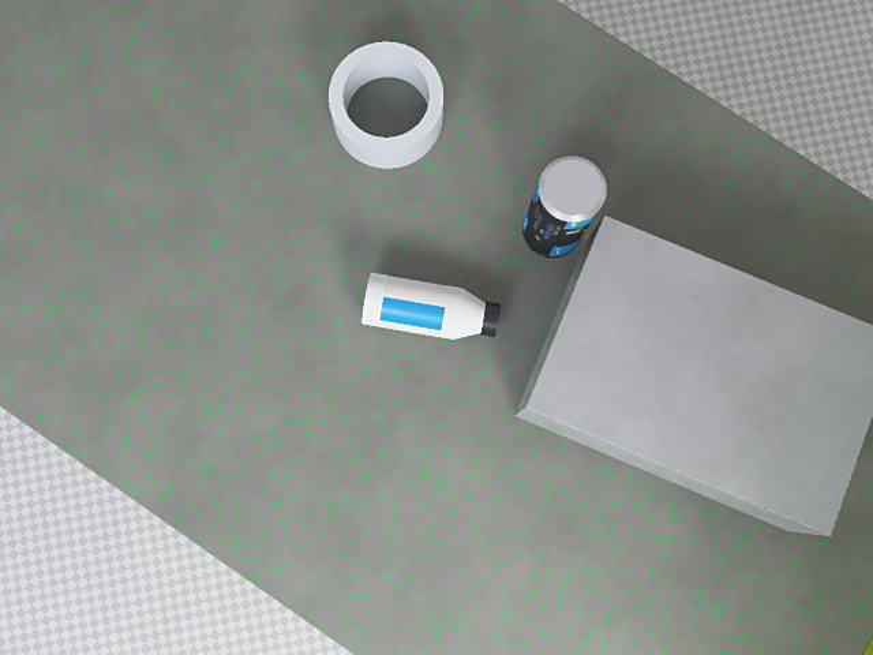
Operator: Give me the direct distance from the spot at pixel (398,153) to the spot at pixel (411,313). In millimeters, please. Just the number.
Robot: 143
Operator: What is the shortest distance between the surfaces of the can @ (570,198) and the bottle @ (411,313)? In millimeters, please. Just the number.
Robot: 60
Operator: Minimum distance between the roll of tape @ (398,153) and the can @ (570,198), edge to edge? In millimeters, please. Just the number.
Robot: 107
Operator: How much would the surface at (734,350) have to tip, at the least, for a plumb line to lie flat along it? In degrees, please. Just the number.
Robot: 90
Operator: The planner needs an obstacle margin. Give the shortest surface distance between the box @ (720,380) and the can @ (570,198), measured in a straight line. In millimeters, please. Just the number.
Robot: 6
